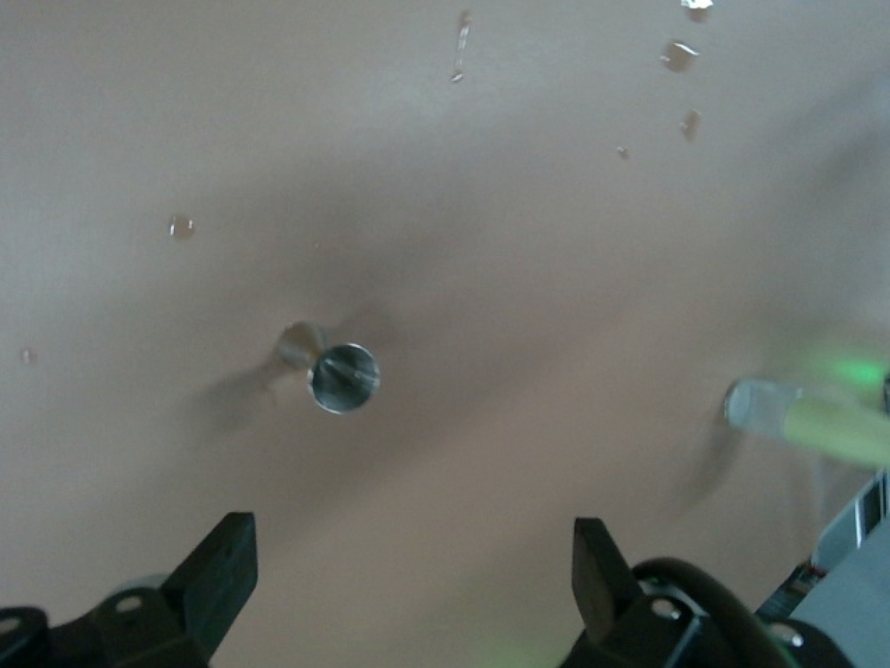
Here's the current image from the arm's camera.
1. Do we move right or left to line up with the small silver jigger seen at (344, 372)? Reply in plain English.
Measured against the claw, the small silver jigger seen at (344, 372) lies left.
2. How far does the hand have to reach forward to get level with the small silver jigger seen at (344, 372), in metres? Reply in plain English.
Ignoring sideways offset, the small silver jigger seen at (344, 372) is ahead of the fingertips along the gripper's axis by 0.203 m.
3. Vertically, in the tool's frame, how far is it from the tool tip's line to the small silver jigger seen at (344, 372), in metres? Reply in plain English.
The up/down move of the end effector in its own frame that lines it up with the small silver jigger seen at (344, 372) is 0.023 m up.
